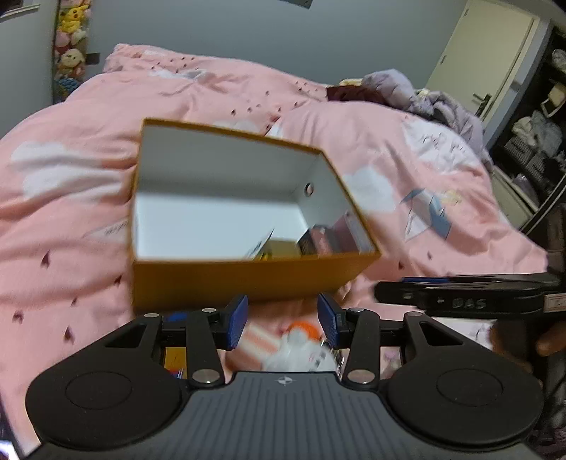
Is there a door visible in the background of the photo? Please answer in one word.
Yes
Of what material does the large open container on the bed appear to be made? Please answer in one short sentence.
It appears to be made of cardboard.
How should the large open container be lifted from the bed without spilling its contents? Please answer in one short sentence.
It should be supported from beneath on both sides and kept level.
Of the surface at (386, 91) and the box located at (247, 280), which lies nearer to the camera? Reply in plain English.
Depth-wise, of the surface at (386, 91) and the box located at (247, 280), the nearer is the box located at (247, 280).
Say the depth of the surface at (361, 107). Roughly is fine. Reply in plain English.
The surface at (361, 107) appears at a camera distance of 57 cm.
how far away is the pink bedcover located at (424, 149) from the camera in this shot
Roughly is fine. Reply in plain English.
In camera coordinates, the pink bedcover located at (424, 149) has a depth of 56 cm.
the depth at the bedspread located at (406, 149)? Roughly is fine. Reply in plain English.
The estimated depth of the bedspread located at (406, 149) from the camera is 49 cm.
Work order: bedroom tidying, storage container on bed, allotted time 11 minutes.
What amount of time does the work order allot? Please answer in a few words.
11 minutes
